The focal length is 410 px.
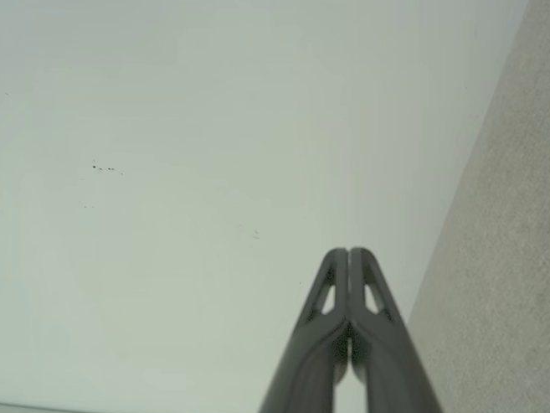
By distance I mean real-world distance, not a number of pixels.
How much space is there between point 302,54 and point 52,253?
55.3cm

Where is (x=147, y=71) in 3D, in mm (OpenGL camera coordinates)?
(-173, 186, -614)

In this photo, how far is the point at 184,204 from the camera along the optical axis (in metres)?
0.72

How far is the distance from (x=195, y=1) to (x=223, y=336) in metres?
0.61

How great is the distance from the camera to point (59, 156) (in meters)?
0.69

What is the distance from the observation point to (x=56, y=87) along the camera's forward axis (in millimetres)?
642

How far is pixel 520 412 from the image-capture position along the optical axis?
0.21 metres

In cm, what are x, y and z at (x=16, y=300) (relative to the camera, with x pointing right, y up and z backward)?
(-49.0, -18.1, -84.5)

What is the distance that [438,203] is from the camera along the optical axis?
0.64 metres

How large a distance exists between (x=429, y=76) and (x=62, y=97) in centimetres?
52.5

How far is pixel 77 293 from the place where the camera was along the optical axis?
80.3 centimetres

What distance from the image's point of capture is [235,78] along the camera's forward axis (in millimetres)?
603

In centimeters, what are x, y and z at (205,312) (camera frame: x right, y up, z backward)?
(-13.7, -21.3, -83.4)

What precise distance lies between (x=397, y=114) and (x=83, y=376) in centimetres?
82.9

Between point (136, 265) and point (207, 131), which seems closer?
point (207, 131)

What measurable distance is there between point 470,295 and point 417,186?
345 millimetres

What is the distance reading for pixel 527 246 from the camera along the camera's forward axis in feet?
0.77

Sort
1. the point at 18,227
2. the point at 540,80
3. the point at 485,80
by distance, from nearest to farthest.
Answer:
the point at 540,80 → the point at 485,80 → the point at 18,227

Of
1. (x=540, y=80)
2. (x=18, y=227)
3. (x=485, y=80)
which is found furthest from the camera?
(x=18, y=227)

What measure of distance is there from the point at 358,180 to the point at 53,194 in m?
0.50

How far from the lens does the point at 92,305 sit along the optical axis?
2.671ft

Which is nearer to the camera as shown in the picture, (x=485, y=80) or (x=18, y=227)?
(x=485, y=80)

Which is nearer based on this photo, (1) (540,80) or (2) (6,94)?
(1) (540,80)
